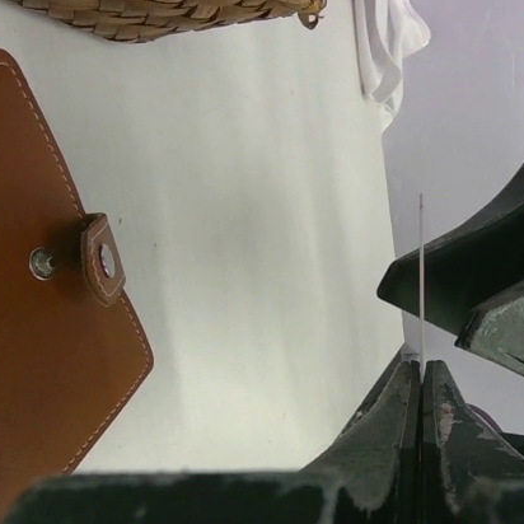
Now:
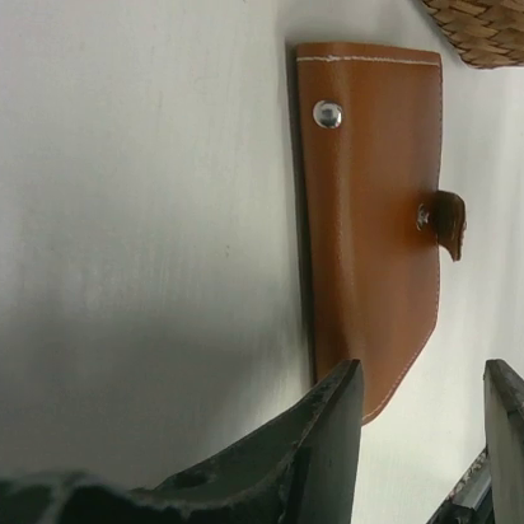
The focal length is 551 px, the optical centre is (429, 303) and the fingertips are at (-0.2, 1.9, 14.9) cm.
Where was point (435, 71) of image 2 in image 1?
[8, 73]
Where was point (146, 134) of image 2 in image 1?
out of view
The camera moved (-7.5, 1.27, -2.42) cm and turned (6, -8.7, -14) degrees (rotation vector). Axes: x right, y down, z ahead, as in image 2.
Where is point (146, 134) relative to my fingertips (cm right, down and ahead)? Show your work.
Same point in image 1: out of view, so can't triangulate
Estimated depth ~ 9.3 cm
Right of the camera = (x - centre x) * depth / focal length = (146 - 429) * 9.3 / 551 = -4.8 cm
Down from the camera = (y - centre y) * depth / focal length = (134 - 303) * 9.3 / 551 = -2.9 cm
From the fingertips = (right, down, depth) - fingertips = (-4.8, -2.9, 9.3) - (-0.2, 1.9, 14.9) = (-4.6, -4.8, -5.6) cm
Is that point where the fingertips would close? no
